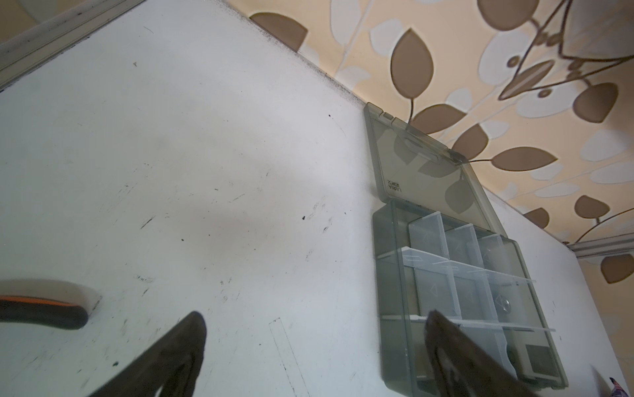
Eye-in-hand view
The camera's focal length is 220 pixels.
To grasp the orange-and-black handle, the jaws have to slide left.
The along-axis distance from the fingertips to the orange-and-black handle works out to 3.2cm.
